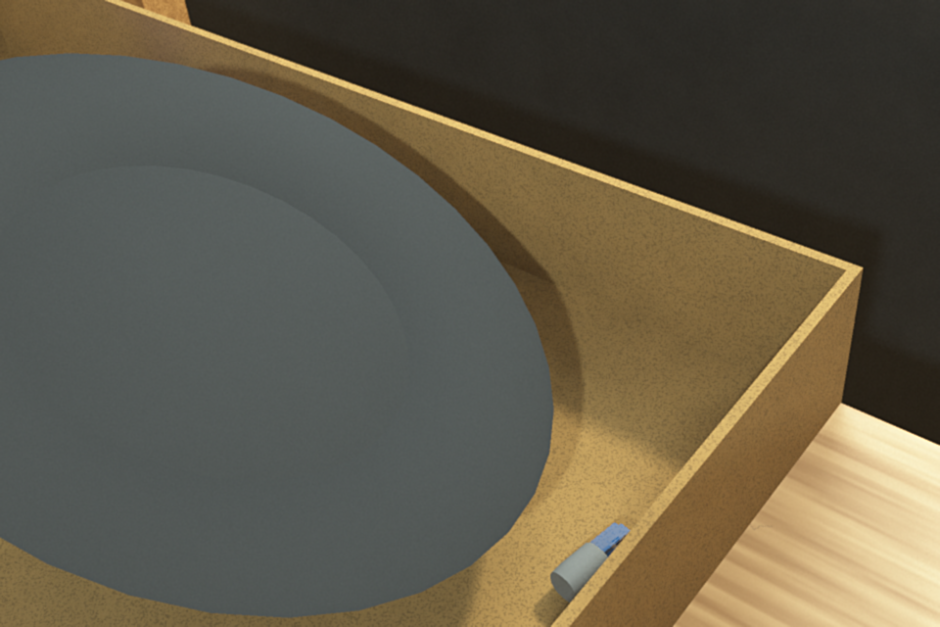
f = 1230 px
How far into the scene is the plug @ <586, 561>, counting from the camera? I need it in cm. Round it. Write numbers in words.
forty-six centimetres
Which is farther from the spot the photo was taken from, the surface at <590, 553> or the surface at <829, 92>?
the surface at <829, 92>
What's the camera depth reading for the plate @ <246, 349>? I need it in cm. Round it. Write numbers in words.
forty-four centimetres
From the surface at <534, 135>, how far is the surface at <829, 92>? I need it in cm. Round it. Write numbers in words.
twenty-nine centimetres
the surface at <162, 415> or the surface at <827, 406> nearer to camera
the surface at <162, 415>
What's the distance to the surface at <574, 58> from the camera position? I need it in cm. Round it. Write numbers in words.
ninety-seven centimetres
How far is it from the plug @ <586, 561> over to the plate @ <246, 349>? I need it in cm. Round it. Write numbers in words.
fifteen centimetres
